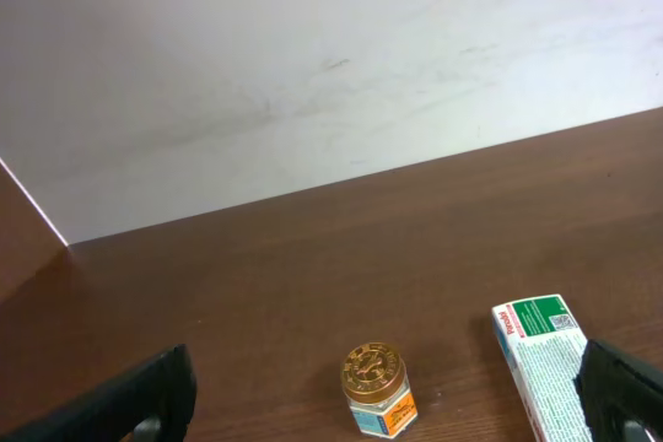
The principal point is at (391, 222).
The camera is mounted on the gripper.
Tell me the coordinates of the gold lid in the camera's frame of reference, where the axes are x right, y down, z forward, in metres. (-0.010, 0.088, 0.241)
